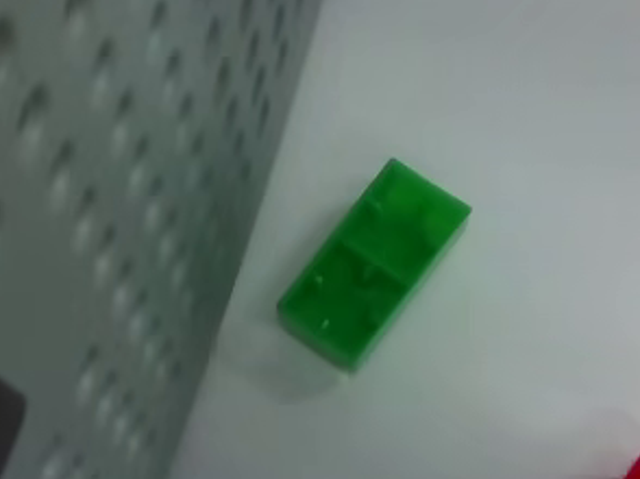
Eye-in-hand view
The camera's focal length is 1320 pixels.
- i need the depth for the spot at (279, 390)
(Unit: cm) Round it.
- The spot at (279, 390) sits about 22 centimeters away.
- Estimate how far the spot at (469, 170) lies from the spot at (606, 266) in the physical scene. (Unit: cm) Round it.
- About 3 centimeters.
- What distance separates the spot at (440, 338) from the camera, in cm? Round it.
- Close to 22 centimeters.
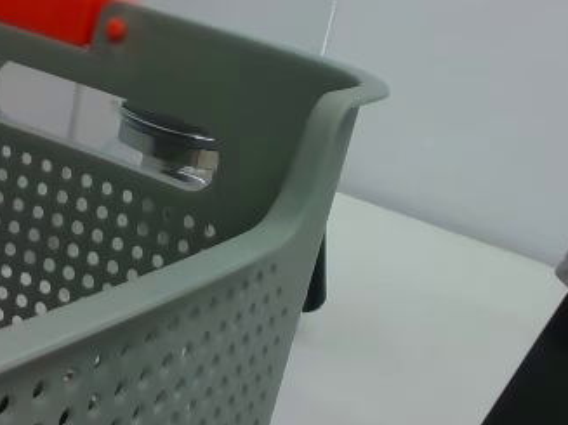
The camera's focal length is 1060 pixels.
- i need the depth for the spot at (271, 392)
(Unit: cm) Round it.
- The spot at (271, 392) sits about 35 centimeters away.
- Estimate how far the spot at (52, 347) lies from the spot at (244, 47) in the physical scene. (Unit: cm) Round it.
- About 21 centimeters.
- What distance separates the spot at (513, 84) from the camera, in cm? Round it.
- Close to 89 centimeters.
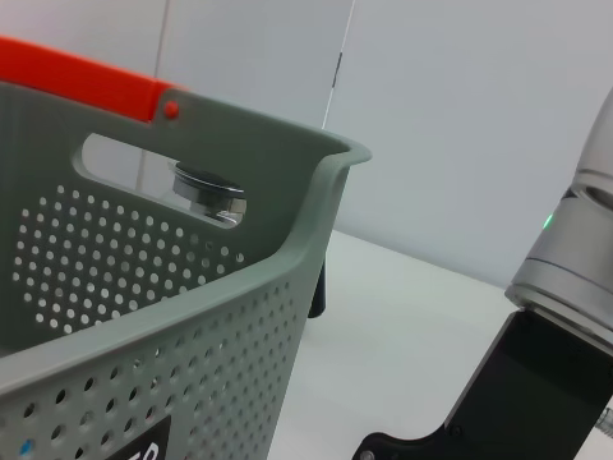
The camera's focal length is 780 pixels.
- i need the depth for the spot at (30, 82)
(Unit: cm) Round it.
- The spot at (30, 82) sits about 43 centimeters away.
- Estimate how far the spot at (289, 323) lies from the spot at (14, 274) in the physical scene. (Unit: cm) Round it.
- About 21 centimeters.
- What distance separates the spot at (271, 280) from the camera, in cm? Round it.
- Close to 27 centimeters.
